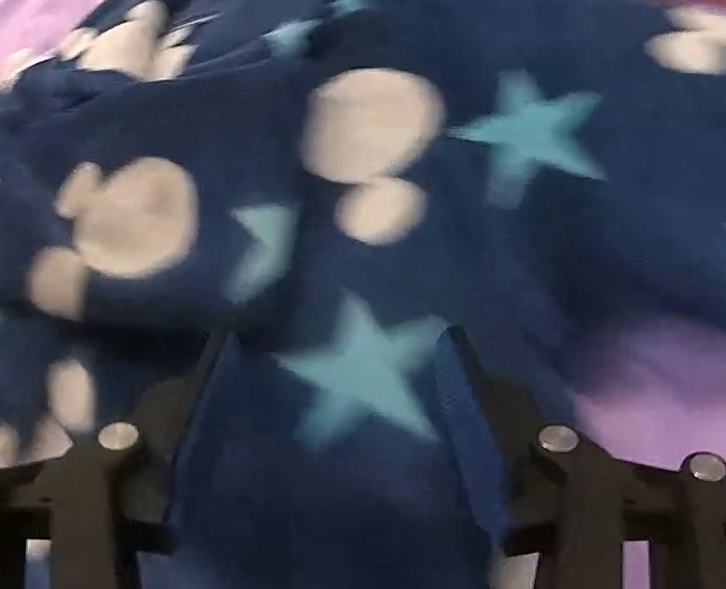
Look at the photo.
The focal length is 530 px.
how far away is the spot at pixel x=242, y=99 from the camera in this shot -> about 21.8cm
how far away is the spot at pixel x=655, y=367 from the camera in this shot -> about 13.8cm
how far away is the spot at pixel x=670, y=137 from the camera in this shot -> about 15.5cm
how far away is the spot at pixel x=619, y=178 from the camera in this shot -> about 15.5cm
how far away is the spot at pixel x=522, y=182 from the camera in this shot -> about 16.7cm
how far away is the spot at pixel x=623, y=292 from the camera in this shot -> about 14.3cm
